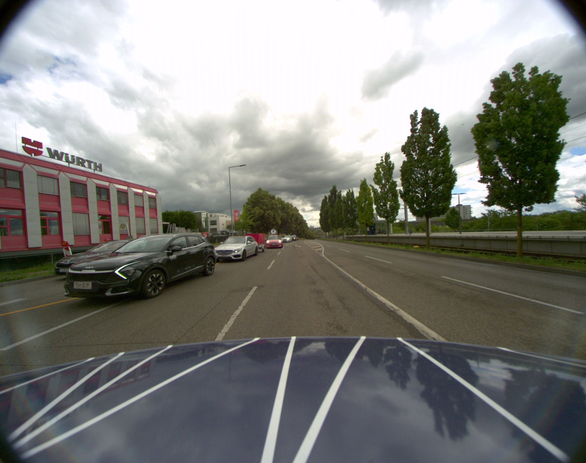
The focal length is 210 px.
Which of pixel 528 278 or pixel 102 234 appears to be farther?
pixel 102 234

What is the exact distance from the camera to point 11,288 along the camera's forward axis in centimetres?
721

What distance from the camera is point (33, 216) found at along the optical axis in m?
15.7

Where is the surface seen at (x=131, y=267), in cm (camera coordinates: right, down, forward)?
(-377, 77, 475)

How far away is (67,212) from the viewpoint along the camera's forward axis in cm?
1787

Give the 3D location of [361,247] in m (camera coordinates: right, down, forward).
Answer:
(6.31, 1.32, 19.28)

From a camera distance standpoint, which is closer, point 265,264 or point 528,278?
point 528,278

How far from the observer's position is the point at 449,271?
7719 millimetres

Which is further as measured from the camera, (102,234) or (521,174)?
(102,234)

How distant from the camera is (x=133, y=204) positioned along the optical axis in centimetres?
2443

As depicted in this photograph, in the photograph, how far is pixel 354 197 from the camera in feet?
101

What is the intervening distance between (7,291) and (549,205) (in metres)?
20.2

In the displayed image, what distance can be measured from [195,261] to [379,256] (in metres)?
10.3

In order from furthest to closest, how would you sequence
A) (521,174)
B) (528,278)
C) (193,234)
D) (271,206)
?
(271,206) → (193,234) → (521,174) → (528,278)

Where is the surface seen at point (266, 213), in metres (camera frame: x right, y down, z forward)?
(-5.44, -3.97, 40.70)

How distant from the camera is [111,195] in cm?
2178

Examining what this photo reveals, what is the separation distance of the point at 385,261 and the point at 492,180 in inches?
214

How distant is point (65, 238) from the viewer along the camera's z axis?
17.6 metres

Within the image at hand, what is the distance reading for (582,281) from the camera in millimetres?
5828

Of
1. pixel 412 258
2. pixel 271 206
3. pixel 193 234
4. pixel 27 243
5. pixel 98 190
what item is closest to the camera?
pixel 412 258

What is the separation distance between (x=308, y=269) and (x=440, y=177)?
1142 cm

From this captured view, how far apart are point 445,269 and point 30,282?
15.9 meters

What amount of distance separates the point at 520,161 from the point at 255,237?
15164 mm
